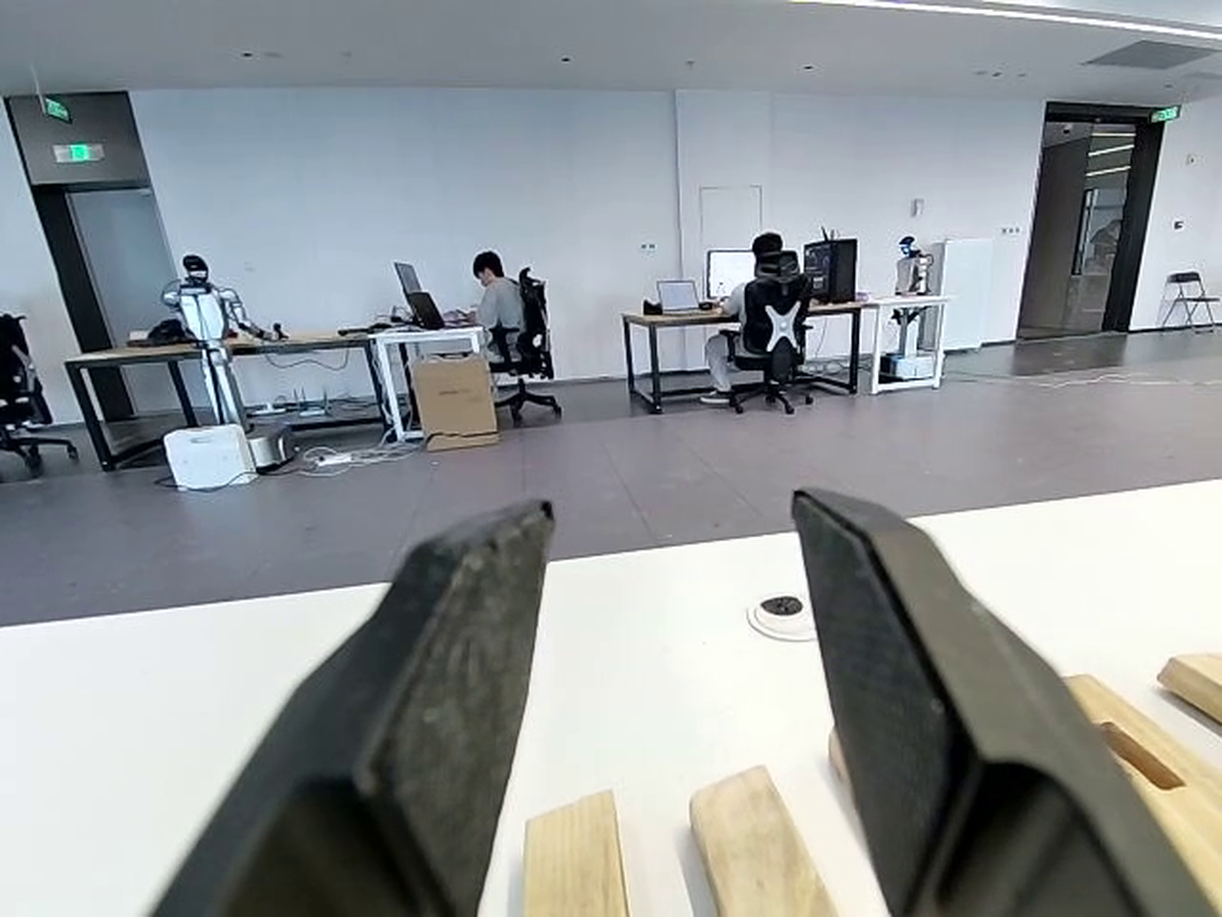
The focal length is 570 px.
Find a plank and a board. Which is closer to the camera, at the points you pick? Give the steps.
Plank: pixel (757, 860), depth ≈ 22.5 cm
Board: pixel (1190, 677), depth ≈ 30.4 cm
Compare the depths: 22.5 < 30.4
Closer to the camera: plank
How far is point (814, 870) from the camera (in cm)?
22.1
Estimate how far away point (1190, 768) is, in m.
0.236
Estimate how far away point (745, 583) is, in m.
0.454
